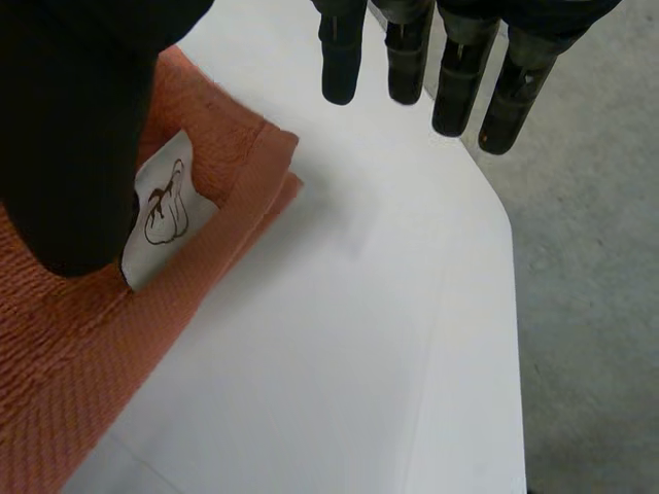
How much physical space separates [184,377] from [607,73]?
0.563 m

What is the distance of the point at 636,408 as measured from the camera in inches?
27.44

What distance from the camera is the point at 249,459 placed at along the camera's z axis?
137 mm

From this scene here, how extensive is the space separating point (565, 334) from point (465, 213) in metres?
0.394

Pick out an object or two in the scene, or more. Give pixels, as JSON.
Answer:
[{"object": "white label", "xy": [165, 212]}, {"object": "towel", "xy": [62, 350]}]

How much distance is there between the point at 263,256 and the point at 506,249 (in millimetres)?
397

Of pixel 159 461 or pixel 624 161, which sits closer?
pixel 159 461

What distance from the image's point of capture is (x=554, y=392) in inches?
29.30

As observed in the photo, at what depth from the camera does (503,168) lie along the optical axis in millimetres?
569

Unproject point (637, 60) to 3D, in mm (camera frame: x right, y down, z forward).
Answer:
(355, -209, 457)

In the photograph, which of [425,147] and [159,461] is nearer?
[159,461]

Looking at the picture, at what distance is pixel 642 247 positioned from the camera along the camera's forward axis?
0.559 meters

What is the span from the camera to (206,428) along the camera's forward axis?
13.0cm

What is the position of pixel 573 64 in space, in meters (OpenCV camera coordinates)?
(0.295, -0.214, 0.479)

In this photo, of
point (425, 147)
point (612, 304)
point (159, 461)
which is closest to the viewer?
point (159, 461)

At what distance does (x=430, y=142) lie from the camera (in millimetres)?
455

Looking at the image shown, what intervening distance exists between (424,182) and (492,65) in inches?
9.47

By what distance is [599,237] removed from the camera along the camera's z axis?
0.573 metres
